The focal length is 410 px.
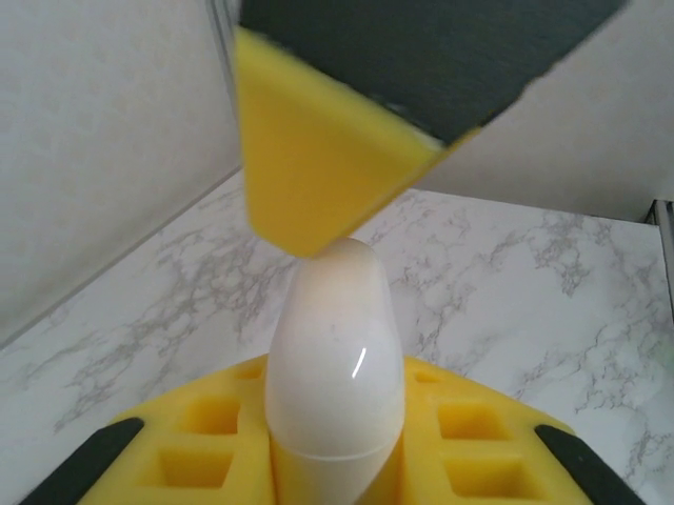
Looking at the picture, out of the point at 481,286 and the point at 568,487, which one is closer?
the point at 568,487

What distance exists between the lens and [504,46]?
0.178 ft

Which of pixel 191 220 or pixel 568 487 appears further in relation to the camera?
pixel 191 220

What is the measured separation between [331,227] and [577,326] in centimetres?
45.5

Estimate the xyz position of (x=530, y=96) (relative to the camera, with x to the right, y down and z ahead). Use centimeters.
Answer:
(28.5, -22.7, 59.4)

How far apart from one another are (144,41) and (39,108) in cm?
19.6

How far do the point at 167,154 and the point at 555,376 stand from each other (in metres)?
0.661

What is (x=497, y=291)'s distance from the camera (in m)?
0.492

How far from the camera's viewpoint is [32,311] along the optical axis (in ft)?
1.837

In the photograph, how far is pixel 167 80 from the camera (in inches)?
26.54

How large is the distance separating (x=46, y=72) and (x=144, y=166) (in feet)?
0.624

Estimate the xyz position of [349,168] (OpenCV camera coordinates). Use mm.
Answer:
(2, -13, 65)

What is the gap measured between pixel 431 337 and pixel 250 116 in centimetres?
41.6

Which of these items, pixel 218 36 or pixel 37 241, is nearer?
pixel 37 241

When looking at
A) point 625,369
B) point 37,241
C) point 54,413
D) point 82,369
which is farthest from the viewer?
point 37,241

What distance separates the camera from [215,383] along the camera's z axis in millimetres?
71

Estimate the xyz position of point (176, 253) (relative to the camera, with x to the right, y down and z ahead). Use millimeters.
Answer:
(-241, 2, 623)

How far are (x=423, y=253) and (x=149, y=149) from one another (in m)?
0.473

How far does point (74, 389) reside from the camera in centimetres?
44.2

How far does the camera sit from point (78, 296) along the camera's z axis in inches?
22.35

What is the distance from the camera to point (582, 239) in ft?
1.810

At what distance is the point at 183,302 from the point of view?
0.535 meters

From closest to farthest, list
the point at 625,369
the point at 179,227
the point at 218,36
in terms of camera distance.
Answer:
the point at 625,369 < the point at 179,227 < the point at 218,36
